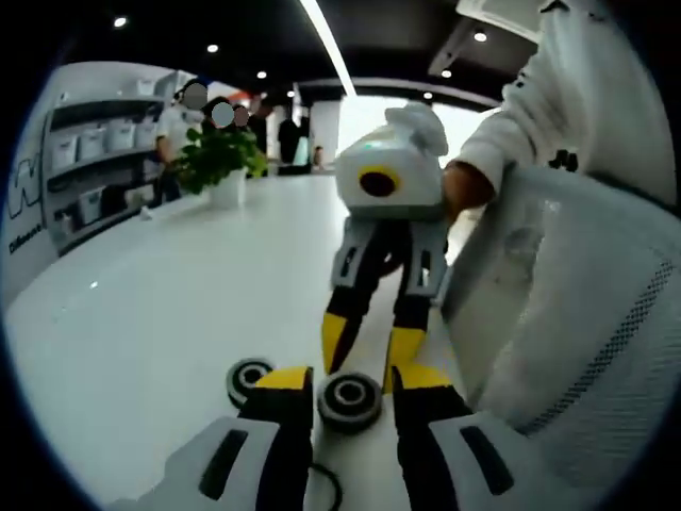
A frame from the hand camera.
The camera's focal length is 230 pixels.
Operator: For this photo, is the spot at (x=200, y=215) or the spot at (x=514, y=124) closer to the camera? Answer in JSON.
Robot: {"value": "spot at (x=514, y=124)"}
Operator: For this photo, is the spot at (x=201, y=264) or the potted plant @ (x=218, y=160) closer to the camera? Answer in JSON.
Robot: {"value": "spot at (x=201, y=264)"}
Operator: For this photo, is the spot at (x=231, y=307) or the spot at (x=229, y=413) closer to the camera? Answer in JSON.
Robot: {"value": "spot at (x=229, y=413)"}
